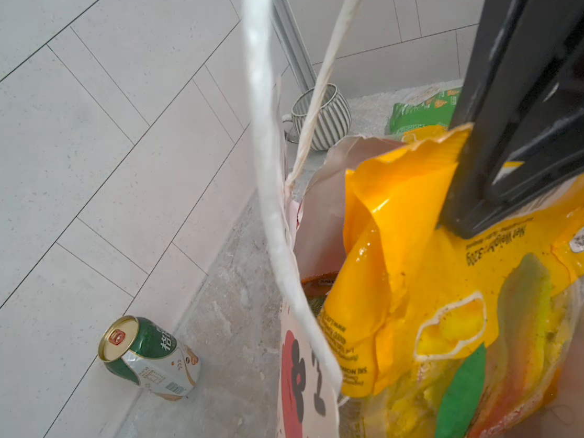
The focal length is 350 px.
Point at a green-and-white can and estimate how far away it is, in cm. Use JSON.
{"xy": [142, 352], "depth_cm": 39.0}
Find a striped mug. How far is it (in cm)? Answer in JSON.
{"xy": [334, 116], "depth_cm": 61.5}
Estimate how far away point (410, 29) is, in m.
0.65
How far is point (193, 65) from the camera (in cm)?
55.9
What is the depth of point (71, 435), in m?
0.45
